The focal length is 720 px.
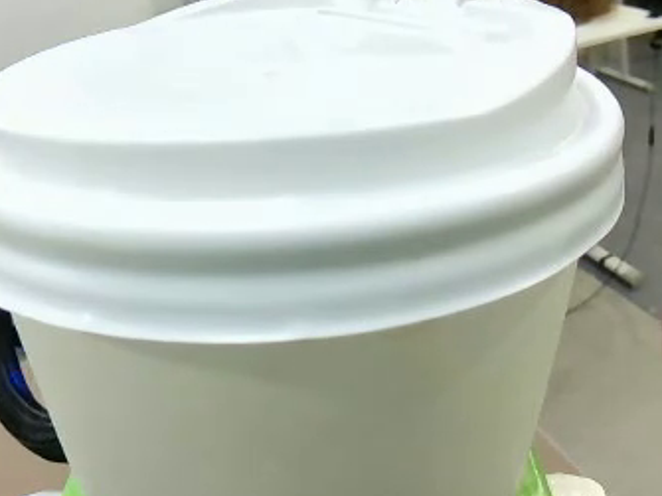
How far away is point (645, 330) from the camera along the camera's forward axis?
2.101 m

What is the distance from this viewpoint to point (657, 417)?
1.778 metres

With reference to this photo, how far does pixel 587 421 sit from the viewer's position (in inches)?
72.03

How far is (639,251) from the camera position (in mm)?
2498

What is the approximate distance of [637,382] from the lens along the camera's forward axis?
1912 millimetres
